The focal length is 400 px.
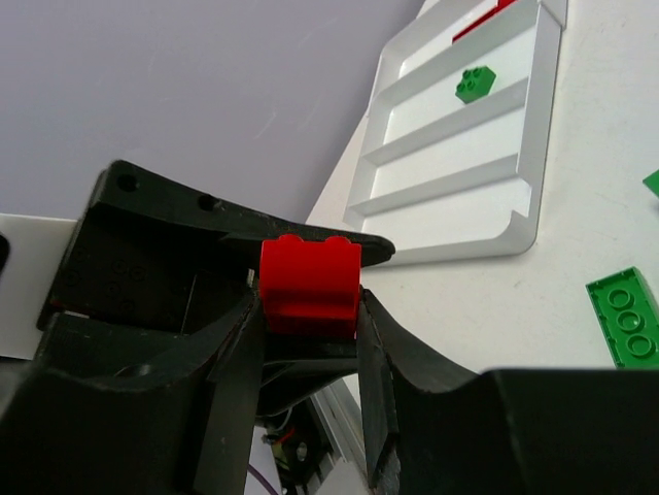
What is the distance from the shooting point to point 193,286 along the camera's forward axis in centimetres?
18.2

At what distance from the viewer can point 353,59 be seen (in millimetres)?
705

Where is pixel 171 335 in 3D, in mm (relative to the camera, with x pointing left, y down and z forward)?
(60, 31, 151)

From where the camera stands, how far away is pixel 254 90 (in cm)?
66.8

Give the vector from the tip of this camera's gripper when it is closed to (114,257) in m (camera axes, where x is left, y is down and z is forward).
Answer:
(0.081, -0.015, 0.014)

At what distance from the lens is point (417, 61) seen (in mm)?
611

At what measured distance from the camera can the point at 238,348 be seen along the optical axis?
97 mm

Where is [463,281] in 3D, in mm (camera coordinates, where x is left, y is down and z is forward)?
(-129, 27, 387)

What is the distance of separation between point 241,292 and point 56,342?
0.081 meters

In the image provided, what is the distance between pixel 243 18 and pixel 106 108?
0.827ft

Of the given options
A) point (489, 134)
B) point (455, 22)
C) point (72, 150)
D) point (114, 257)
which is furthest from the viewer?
point (72, 150)

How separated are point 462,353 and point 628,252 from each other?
15.0 cm

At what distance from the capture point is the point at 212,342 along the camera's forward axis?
0.094 m

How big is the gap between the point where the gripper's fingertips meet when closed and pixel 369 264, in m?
0.039

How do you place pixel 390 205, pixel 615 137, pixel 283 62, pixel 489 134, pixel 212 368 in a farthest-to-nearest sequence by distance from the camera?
1. pixel 283 62
2. pixel 390 205
3. pixel 489 134
4. pixel 615 137
5. pixel 212 368

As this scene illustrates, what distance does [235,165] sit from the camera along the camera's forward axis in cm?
70.3

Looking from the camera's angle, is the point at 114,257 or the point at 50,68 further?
the point at 50,68

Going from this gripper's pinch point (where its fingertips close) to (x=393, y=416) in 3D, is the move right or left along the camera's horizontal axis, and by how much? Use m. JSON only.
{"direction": "right", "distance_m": 0.017}

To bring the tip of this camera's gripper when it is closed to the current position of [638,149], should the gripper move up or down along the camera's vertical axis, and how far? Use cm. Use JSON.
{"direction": "up", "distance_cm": 9.4}

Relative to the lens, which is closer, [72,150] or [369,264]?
[369,264]

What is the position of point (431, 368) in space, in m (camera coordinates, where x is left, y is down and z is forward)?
(-0.020, 0.023, 0.079)

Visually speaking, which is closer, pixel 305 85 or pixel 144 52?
pixel 144 52

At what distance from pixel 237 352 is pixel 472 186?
37.5cm

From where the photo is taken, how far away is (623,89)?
12.66 inches

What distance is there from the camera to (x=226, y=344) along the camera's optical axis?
0.094 meters

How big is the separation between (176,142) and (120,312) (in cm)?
56.2

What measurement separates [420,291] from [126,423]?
0.402 metres
